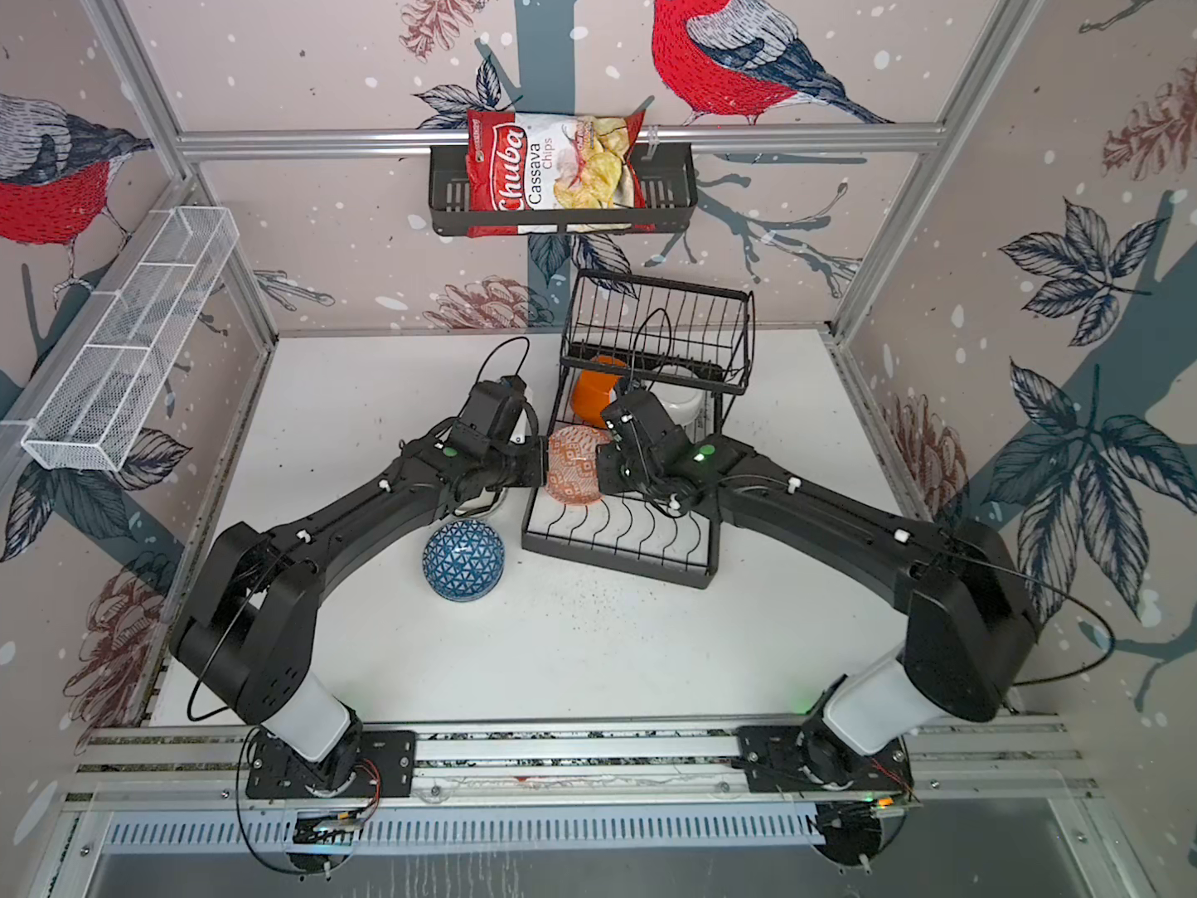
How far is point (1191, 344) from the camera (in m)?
0.595
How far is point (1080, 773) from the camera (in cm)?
74.3
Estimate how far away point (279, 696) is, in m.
0.468
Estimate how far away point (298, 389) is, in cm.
116.1
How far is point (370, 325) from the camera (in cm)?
126.1
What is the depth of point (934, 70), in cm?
88.9
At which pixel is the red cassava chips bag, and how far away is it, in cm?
(516, 162), 87.9 cm
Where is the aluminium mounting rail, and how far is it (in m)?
(505, 760), 0.760 m
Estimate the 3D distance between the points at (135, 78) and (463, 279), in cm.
59.2
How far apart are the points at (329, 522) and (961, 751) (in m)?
0.840
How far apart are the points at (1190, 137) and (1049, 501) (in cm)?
43.7
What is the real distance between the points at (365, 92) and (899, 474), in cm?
110.3
